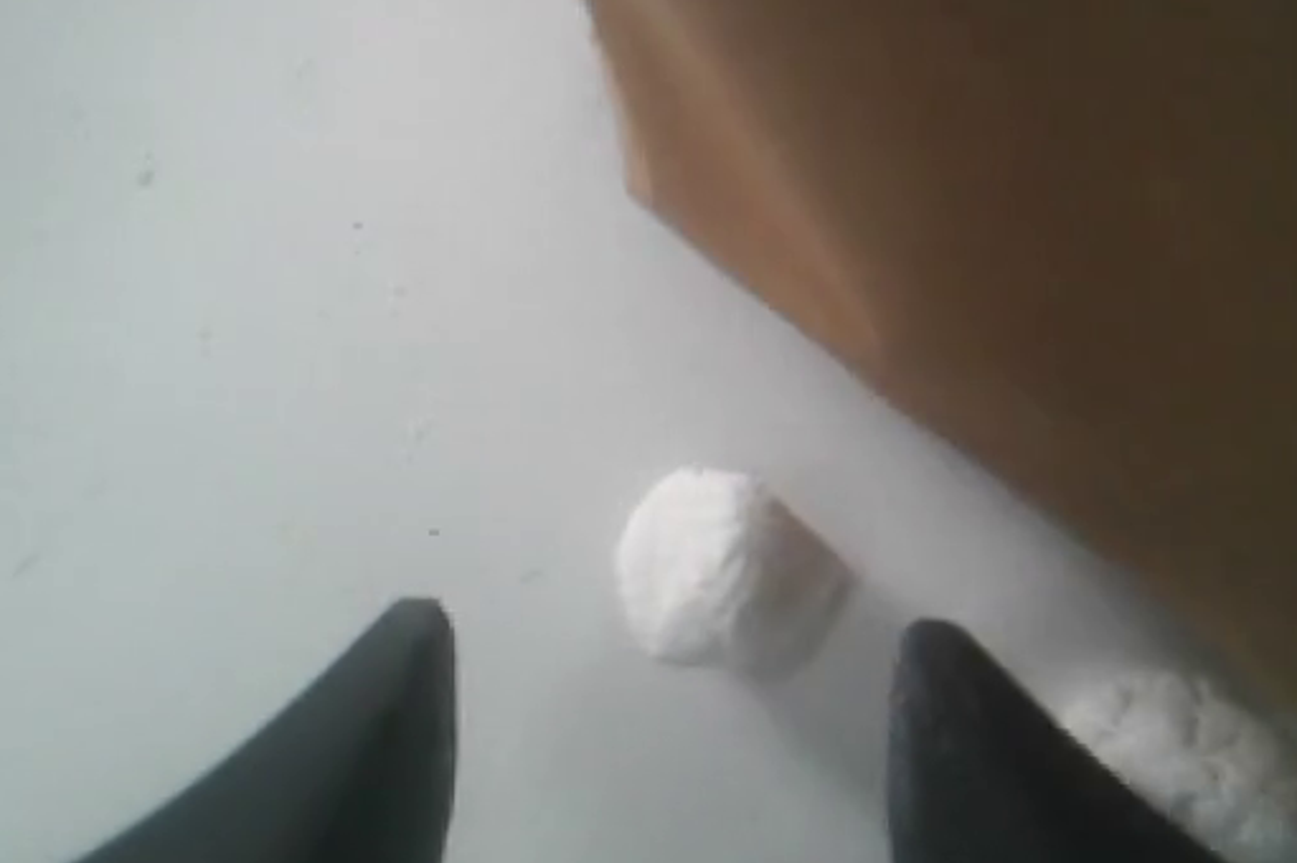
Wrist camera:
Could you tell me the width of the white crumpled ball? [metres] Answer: 0.026 metres
